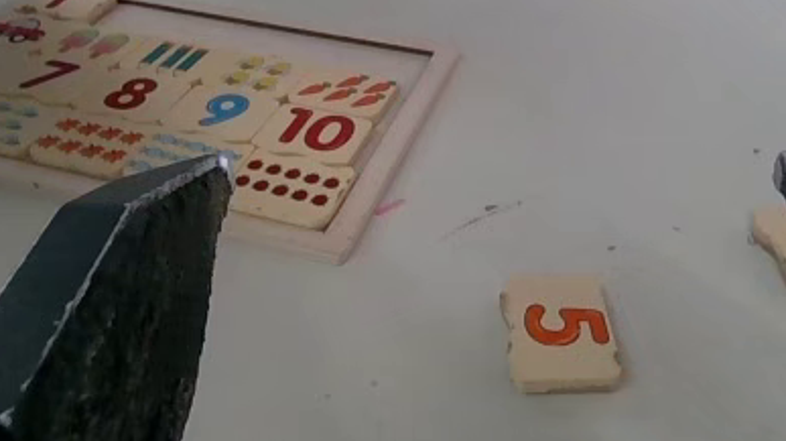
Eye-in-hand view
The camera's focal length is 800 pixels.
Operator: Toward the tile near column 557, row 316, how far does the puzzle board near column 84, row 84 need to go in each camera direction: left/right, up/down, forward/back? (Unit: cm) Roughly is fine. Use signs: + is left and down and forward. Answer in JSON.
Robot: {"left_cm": -16, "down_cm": 7, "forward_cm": -9}
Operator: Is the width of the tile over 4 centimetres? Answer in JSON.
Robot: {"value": false}
